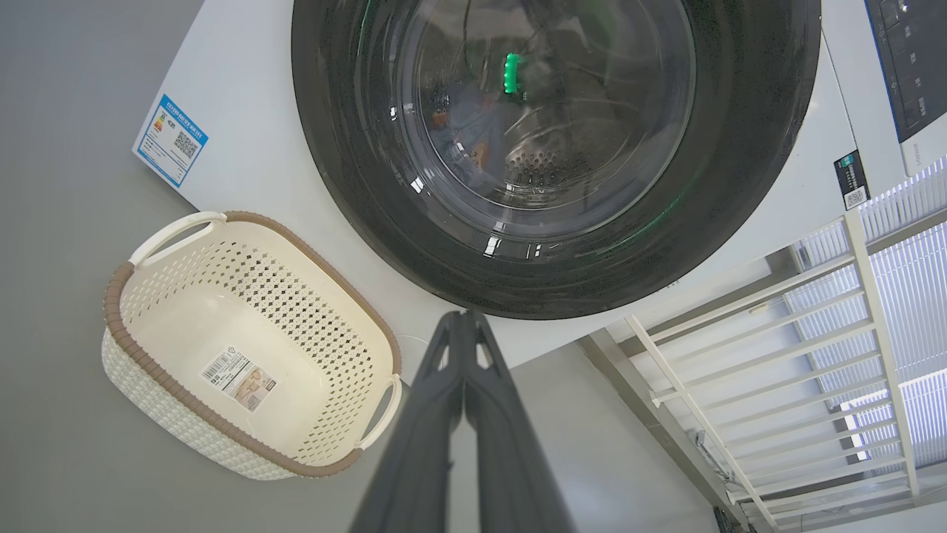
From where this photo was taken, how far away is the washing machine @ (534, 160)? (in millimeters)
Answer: around 424 millimeters
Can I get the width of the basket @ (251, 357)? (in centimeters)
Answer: around 29.0 centimeters
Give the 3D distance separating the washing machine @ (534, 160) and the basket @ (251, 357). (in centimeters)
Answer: around 44.3 centimeters
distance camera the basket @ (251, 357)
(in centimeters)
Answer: around 47.6 centimeters
